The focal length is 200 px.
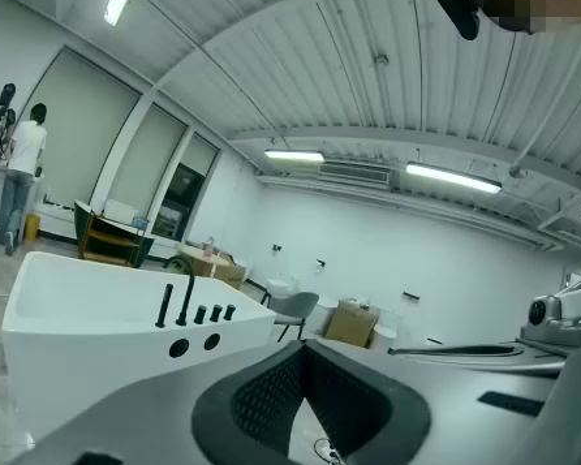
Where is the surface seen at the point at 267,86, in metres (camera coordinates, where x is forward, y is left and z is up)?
(2.170, 0.292, 1.819)

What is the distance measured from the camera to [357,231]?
139.23 inches

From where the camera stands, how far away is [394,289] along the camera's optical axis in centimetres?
296.9

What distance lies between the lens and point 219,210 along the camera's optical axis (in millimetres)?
4101

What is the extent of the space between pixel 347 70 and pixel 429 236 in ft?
9.082

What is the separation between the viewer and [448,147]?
5.465 ft

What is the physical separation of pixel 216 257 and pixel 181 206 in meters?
2.133

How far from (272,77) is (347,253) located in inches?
116.13

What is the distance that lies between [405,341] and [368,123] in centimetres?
330.6

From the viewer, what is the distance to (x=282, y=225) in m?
4.357

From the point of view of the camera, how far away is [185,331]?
74.5cm

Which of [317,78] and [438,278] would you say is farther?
[438,278]

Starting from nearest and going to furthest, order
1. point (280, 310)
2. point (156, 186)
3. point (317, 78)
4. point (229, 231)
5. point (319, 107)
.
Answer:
point (280, 310) → point (317, 78) → point (319, 107) → point (156, 186) → point (229, 231)

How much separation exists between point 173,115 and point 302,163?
98.66 inches

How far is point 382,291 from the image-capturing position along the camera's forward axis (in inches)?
120.20

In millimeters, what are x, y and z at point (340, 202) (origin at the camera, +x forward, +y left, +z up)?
(3837, -993, 606)

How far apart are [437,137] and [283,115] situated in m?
2.014

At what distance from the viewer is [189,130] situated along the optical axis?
3157 millimetres

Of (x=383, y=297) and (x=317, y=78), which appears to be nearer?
(x=317, y=78)

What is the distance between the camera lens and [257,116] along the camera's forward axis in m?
2.868

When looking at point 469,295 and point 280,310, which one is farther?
point 469,295

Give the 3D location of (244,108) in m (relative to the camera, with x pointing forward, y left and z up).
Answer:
(2.770, 0.715, 1.913)

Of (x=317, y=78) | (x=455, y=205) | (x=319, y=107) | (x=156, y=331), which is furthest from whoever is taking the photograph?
(x=455, y=205)
